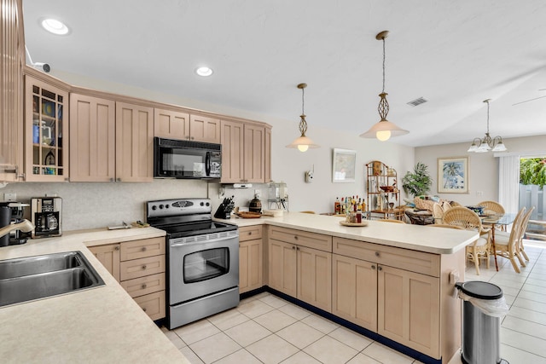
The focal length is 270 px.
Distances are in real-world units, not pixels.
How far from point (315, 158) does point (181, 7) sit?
342 centimetres

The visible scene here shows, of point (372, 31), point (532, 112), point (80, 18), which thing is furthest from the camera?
point (532, 112)

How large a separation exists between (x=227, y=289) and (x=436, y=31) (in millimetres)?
3380

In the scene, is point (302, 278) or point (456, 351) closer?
point (456, 351)

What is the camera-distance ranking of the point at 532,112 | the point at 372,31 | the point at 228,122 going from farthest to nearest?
the point at 532,112 > the point at 228,122 > the point at 372,31

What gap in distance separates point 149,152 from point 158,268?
3.94 ft

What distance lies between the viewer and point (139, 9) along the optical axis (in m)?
2.00

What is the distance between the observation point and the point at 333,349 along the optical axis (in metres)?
2.26

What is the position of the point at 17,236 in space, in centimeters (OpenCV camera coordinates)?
(-203, 43, 214)

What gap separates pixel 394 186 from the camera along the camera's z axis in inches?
268

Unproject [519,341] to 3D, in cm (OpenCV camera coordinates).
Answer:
(220, 142, 240)

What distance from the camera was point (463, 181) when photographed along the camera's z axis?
7242 mm

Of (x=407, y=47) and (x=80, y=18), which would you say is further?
(x=407, y=47)

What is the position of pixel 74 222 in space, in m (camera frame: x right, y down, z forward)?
(-1.97, 0.41, 2.67)

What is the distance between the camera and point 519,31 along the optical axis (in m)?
2.80

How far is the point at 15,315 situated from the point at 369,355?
89.9 inches

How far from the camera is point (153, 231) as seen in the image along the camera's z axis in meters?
2.65

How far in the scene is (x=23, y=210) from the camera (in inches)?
89.4

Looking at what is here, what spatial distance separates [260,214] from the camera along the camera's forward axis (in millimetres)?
3691

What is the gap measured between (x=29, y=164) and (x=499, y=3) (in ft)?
13.5

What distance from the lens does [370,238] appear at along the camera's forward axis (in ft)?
7.39

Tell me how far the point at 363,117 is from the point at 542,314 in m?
3.57

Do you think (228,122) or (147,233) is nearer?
(147,233)
